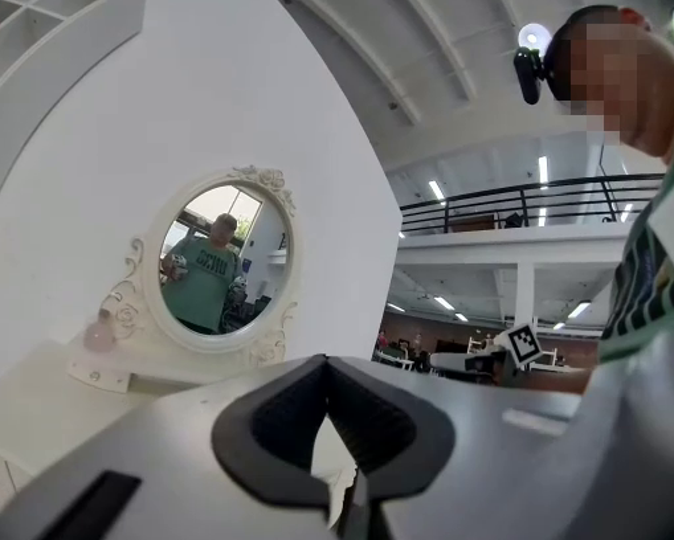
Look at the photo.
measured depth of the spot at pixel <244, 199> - 69cm
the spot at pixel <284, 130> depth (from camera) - 75cm
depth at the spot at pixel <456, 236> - 275cm
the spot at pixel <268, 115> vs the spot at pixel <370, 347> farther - the spot at pixel <370, 347>
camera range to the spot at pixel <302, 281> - 86cm
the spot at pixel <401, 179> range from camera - 523cm
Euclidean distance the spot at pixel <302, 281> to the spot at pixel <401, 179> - 546cm
